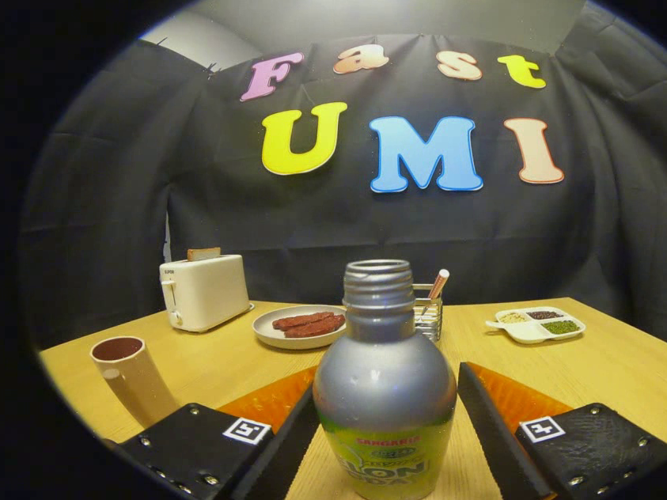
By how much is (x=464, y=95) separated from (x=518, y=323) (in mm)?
841

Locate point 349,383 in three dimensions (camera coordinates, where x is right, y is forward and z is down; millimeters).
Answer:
(4, 89, 59)

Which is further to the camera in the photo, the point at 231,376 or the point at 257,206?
the point at 257,206

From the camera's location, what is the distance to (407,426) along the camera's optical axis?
74 mm

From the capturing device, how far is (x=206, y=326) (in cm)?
48.6

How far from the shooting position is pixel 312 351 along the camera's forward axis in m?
0.392

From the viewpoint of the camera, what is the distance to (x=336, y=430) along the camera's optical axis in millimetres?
87

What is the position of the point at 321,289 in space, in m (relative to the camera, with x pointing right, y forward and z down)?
(-0.038, 0.773, 0.136)

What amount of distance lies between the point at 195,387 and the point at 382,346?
32.1cm

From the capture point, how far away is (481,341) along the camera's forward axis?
0.351 m

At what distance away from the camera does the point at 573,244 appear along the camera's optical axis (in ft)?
1.790

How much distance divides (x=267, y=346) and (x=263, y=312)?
0.748ft

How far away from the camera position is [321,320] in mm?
482

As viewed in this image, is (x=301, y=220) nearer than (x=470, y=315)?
No

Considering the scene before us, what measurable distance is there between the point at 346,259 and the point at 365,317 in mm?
654

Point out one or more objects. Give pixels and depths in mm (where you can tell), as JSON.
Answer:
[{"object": "white toaster", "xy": [205, 292], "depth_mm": 501}, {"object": "wooden table", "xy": [614, 367]}, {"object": "cream cup", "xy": [129, 377]}, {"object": "bottle", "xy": [385, 391], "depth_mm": 81}, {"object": "wire holder", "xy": [430, 311]}]

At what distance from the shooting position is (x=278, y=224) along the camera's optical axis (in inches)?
32.03

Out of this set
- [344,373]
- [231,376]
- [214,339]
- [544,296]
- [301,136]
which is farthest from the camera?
[301,136]
